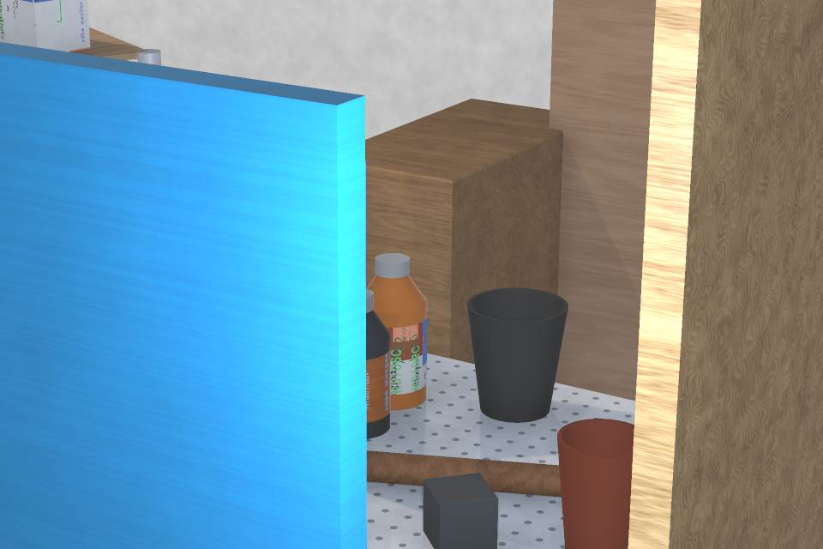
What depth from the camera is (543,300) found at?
1513 millimetres

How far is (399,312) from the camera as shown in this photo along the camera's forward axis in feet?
4.854

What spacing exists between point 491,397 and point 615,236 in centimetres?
158.3

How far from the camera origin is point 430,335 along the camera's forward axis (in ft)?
9.257

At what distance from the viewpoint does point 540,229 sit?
301.8cm

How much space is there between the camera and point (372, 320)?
1.434 meters

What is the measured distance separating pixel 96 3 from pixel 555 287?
73.31 inches

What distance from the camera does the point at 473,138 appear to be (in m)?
2.971

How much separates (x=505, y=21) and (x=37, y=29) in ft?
9.139

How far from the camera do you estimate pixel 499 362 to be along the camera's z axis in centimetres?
146.2

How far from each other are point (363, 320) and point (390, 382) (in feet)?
2.594

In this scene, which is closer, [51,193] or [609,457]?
[51,193]

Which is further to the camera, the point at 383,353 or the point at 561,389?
the point at 561,389

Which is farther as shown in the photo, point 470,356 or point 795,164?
point 470,356

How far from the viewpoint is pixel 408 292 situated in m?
1.488

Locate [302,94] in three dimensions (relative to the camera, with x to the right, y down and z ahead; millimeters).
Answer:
(-43, -71, 683)

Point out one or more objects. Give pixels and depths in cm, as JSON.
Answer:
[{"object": "cup", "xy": [516, 351], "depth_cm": 145.3}, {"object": "block", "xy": [460, 512], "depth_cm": 124.6}]

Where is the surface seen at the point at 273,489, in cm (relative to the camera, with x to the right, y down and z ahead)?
(-5.9, 9.2, 73.9)
